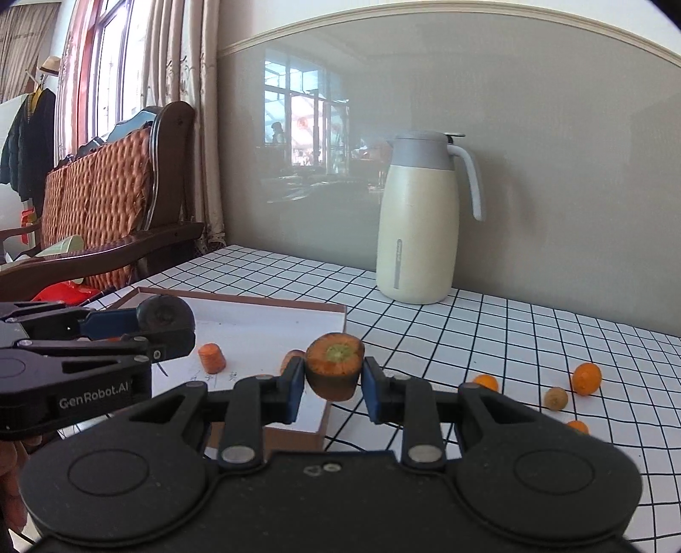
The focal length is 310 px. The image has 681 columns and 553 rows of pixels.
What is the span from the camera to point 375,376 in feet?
0.356

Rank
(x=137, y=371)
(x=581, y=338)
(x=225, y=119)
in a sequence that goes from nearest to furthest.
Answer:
1. (x=137, y=371)
2. (x=581, y=338)
3. (x=225, y=119)

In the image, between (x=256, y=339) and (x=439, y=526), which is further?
(x=256, y=339)

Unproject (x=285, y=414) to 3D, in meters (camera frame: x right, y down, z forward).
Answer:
(-0.014, 0.039, 0.092)

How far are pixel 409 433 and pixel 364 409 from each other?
9.68 inches

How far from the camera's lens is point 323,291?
548 mm

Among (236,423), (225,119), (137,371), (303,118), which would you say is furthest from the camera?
(225,119)

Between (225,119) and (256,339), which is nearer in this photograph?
(256,339)

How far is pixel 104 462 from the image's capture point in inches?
1.72

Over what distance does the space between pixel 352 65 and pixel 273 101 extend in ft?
0.707

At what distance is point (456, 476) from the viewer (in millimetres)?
48

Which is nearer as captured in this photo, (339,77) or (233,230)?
(339,77)

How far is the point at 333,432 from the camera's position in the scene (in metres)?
0.268

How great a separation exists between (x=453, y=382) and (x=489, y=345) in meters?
0.103

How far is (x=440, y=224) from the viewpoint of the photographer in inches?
17.83

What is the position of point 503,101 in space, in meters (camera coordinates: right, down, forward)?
(0.301, -0.331, 0.430)

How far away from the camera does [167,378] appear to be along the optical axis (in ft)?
1.048

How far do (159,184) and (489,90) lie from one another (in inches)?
29.93

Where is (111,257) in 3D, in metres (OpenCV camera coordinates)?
(-0.472, -0.066, 0.558)

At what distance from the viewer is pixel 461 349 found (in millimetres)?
385

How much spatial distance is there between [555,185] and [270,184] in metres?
0.621

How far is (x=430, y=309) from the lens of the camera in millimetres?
486

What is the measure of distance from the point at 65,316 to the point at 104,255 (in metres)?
0.519
